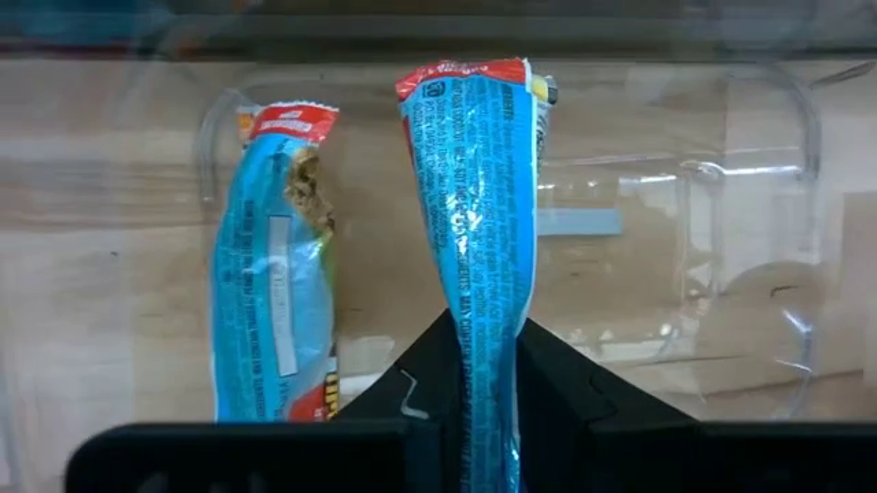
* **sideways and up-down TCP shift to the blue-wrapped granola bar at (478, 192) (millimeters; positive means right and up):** -3, +36
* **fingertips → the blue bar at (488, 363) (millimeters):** 24
